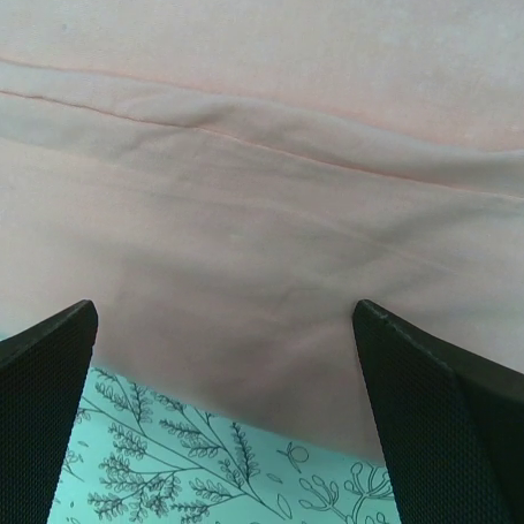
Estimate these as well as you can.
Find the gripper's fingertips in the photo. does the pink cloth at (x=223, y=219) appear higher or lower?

higher

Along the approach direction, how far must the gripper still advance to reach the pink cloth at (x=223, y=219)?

0.027 metres

